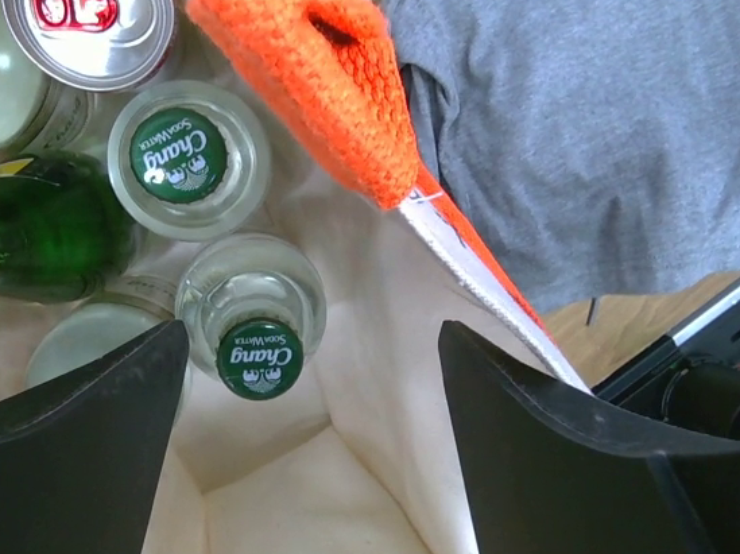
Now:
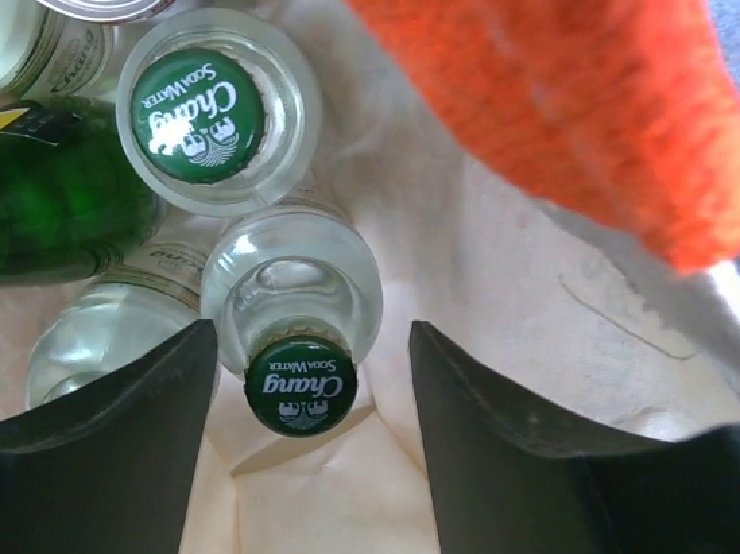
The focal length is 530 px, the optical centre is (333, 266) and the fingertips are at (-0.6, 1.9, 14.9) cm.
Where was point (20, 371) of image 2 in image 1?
[17, 384]
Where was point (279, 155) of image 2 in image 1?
[239, 189]
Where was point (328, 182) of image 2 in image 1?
[279, 219]
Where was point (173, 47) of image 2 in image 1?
[155, 108]
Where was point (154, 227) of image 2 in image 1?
[130, 261]
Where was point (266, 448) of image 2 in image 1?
[231, 464]
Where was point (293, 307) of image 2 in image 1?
[253, 303]
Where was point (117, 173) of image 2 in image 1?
[103, 210]
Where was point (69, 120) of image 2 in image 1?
[65, 167]
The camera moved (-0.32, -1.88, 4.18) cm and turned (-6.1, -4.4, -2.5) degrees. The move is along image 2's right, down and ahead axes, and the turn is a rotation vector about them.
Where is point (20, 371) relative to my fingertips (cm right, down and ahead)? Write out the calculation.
In image 1: (17, 384)
Lens distortion: small
Corrected for the turn = (17, 384) rotated by (6.1, 4.4, 2.5) degrees = (71, 310)
Shift in y = 310 - 371 = -61 px
Pixels from centre = 310 - 266 = 44 px
Depth = (focal length × move down - pixels from centre × move ahead) / shift = (530 × (-1.88) - 44 × 4.18) / (-61) = (-996.4 - 183.92) / (-61) = -1180.32 / (-61) = 19.3 cm
Right of the camera = (x - centre x) × depth / focal length = (20 - 333) × 19.3 / 530 = -11.4 cm
Down from the camera = (y - centre y) × depth / focal length = (371 - 266) × 19.3 / 530 = 3.8 cm
From the fingertips = (right, down, depth) - fingertips = (-11.4, 3.8, 19.3) - (-0.6, 1.9, 14.9) = (-10.8, 1.9, 4.4) cm
Between the fingers? no
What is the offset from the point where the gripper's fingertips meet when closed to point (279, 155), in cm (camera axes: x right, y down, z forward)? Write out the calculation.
In image 1: (239, 189)
Lens distortion: small
Corrected for the turn = (239, 189) rotated by (6.1, 4.4, 2.5) degrees = (284, 128)
Shift in y = 128 - 155 = -27 px
Pixels from centre = 128 - 266 = -138 px
Depth = (focal length × move down - pixels from centre × move ahead) / shift = (530 × (-1.88) - (-138) × 4.18) / (-27) = (-996.4 - (-576.84)) / (-27) = -419.56 / (-27) = 15.5 cm
Right of the camera = (x - centre x) × depth / focal length = (279 - 333) × 15.5 / 530 = -1.6 cm
Down from the camera = (y - centre y) × depth / focal length = (155 - 266) × 15.5 / 530 = -3.2 cm
From the fingertips = (right, down, depth) - fingertips = (-1.6, -3.2, 15.5) - (-0.6, 1.9, 14.9) = (-1.0, -5.1, 0.6) cm
Between the fingers? no
